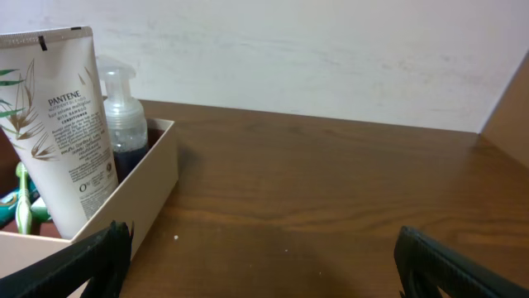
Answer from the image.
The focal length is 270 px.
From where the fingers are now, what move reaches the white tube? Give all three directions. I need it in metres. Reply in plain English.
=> From the current fingertip position, the white tube is reached by moving 0.137 meters to the left, 0.011 meters up and 0.091 meters forward.
